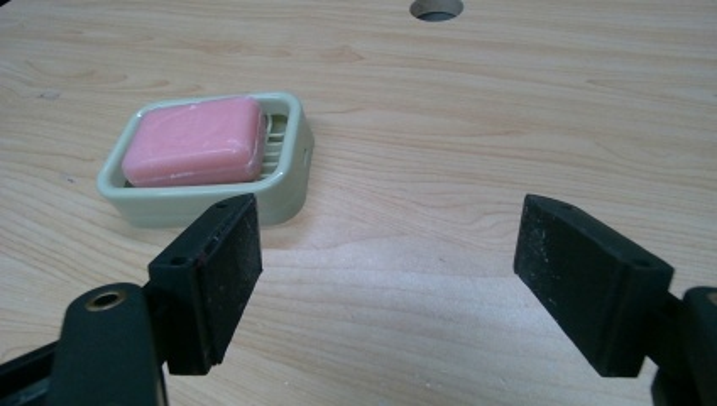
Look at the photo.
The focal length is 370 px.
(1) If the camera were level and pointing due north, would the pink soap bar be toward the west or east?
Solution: west
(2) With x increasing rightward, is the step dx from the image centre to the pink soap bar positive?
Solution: no
